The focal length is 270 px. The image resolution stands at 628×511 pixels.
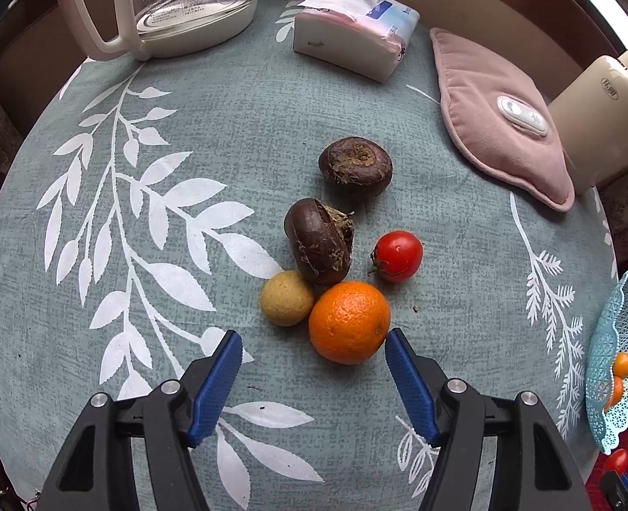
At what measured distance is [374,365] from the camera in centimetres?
13.5

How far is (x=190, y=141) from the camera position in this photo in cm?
15.3

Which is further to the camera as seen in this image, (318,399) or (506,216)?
(506,216)

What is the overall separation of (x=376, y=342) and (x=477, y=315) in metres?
0.088

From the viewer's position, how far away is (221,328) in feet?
0.423

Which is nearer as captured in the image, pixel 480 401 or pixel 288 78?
pixel 480 401

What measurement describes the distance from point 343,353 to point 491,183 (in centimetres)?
17.7

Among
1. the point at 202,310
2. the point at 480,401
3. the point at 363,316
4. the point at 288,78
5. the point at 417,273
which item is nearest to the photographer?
the point at 480,401

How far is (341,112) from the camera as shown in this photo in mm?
172

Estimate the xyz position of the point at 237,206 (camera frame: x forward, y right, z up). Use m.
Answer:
(0.147, -0.043, 0.028)

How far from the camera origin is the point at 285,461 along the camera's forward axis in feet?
0.372

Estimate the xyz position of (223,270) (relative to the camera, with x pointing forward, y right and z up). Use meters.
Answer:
(0.137, -0.048, -0.008)

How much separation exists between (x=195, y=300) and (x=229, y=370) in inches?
2.03

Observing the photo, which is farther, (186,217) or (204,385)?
(186,217)

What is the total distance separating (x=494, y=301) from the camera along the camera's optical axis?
15.3cm

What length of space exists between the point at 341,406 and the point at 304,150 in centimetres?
15.2

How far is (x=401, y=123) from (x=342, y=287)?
0.463 feet

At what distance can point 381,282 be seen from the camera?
0.148 meters

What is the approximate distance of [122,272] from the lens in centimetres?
12.7

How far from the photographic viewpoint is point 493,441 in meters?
0.125

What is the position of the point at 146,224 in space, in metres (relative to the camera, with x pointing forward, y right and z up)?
(0.136, -0.100, 0.019)

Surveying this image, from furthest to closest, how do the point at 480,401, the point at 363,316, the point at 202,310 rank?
the point at 202,310 → the point at 363,316 → the point at 480,401

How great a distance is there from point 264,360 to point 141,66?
293 mm
